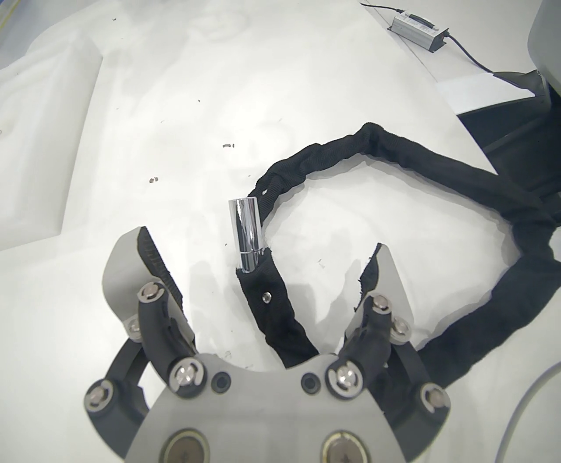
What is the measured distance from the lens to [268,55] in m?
0.236

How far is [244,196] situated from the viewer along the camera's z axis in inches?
7.17

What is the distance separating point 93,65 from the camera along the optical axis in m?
0.275

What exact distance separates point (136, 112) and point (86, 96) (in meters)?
0.100

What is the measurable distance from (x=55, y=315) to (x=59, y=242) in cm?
7.1

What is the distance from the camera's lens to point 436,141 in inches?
6.82

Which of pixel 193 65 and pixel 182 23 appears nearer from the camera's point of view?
pixel 193 65

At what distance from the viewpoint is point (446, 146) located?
17.1cm

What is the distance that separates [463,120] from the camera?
466 millimetres

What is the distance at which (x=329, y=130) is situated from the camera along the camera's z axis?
0.628 feet

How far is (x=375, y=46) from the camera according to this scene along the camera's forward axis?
21.8cm

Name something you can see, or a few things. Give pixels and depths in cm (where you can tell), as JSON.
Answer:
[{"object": "table", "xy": [307, 87], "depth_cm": 21.2}, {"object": "chain lock", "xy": [394, 149]}, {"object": "chrome lock barrel", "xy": [245, 233], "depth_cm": 12.5}]

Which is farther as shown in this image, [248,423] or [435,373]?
[435,373]

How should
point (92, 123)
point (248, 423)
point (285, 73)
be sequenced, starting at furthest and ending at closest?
1. point (92, 123)
2. point (285, 73)
3. point (248, 423)

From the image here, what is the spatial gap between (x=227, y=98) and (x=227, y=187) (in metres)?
0.112

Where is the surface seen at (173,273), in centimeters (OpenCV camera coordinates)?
(-7.7, 3.1, 16.9)

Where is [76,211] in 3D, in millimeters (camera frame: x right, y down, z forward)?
(-197, -24, 205)

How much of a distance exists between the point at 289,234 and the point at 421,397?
0.397 ft
